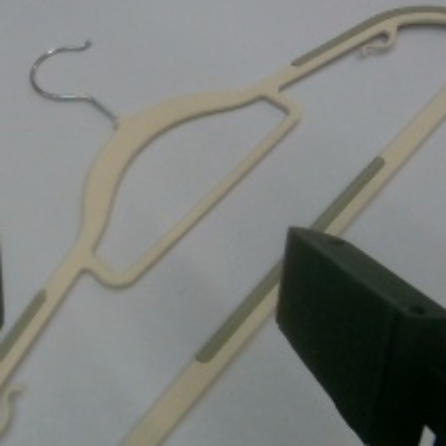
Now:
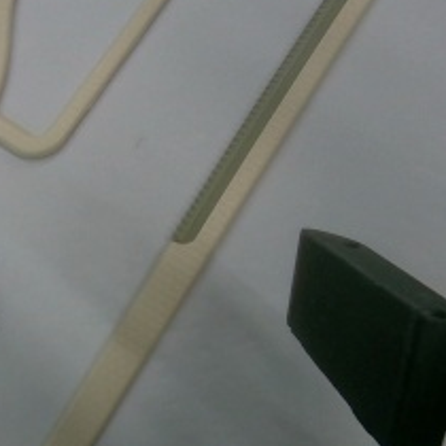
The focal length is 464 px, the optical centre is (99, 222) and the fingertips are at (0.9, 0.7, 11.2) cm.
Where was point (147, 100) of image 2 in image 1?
[193, 266]
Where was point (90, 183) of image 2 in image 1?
[146, 312]
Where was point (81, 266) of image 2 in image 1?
[130, 366]
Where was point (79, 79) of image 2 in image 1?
[151, 244]
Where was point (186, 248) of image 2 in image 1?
[204, 366]
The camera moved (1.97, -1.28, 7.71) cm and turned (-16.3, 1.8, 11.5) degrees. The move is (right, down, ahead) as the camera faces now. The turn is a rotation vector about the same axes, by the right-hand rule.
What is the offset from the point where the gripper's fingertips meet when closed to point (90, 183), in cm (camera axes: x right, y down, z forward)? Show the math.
In image 1: (146, 312)
Lens distortion: small
Without the rotation = (146, 312) rotated by (16.3, -1.8, -11.5) degrees = (134, 170)
Disparity in x = 134 − 90 = 44 px
Pixels from centre = 134 − 99 = 35 px
Depth = (focal length × move right − pixels from centre × move ahead) / disparity = (464 × 1.97 − 35 × 7.71) / 44 = (914.08 − 269.85) / 44 = 644.23 / 44 = 14.6 cm
Right of the camera = (x − centre x) × depth / focal length = (90 − 99) × 14.6 / 464 = -0.3 cm
Down from the camera = (y − centre y) × depth / focal length = (183 − 222) × 14.6 / 464 = -1.2 cm
Offset = (right, down, depth) − fingertips = (-0.3, -1.2, 14.6) − (0.9, 0.7, 11.2) = (-1.2, -1.9, 3.4) cm
If I closed now, would that point be between the fingertips? no
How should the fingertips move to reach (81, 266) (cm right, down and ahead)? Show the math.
In image 1: (130, 366)
Lens distortion: small
Without the rotation = (130, 366) rotated by (16.3, -1.8, -11.5) degrees = (128, 223)
Disparity in x = 128 − 81 = 47 px
Pixels from centre = 128 − 99 = 29 px
Depth = (focal length × move right − pixels from centre × move ahead) / disparity = (464 × 1.97 − 29 × 7.71) / 47 = (914.08 − 223.59) / 47 = 690.49 / 47 = 14.7 cm
Right of the camera = (x − centre x) × depth / focal length = (81 − 99) × 14.7 / 464 = -0.6 cm
Down from the camera = (y − centre y) × depth / focal length = (266 − 222) × 14.7 / 464 = 1.4 cm
Offset = (right, down, depth) − fingertips = (-0.6, 1.4, 14.7) − (0.9, 0.7, 11.2) = (-1.5, 0.7, 3.5) cm
If I closed now, would that point be between the fingertips? no
